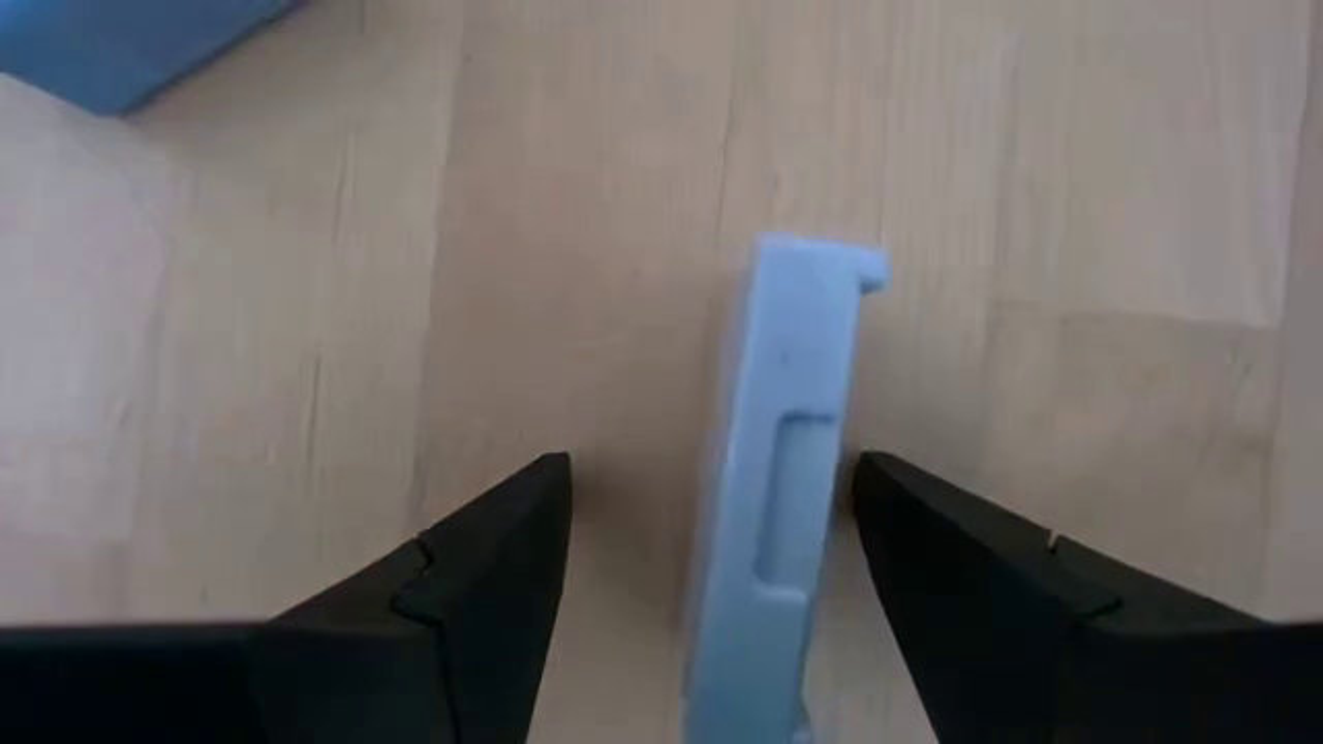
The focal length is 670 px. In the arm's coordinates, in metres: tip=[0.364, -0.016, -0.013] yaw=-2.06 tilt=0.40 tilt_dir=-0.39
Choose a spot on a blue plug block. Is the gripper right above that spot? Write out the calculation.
Blue plug block: at (98, 50)
Spot straight below the gripper: (724, 483)
Offset right in the image ≈ -0.092 m
Offset up in the image ≈ 0.065 m
Image right, in the arm's axes = (cos(yaw), sin(yaw)) = (cos(-2.06), sin(-2.06)) = (-0.470, -0.883)
Image up, in the arm's axes = (-sin(yaw), cos(yaw)) = (0.883, -0.470)
Move = offset right * image right + offset up * image up = -0.092 * (-0.470, -0.883) + 0.065 * (0.883, -0.470) = (0.101, 0.051) m
Goal = tip + move = (0.364, -0.016) + (0.101, 0.051) = (0.465, 0.035) m
Length of the move = sqrt(0.101^2 + 0.051^2) = 0.113 m
Lined up (within 0.02 m)? 0.113 >= 0.02, so no
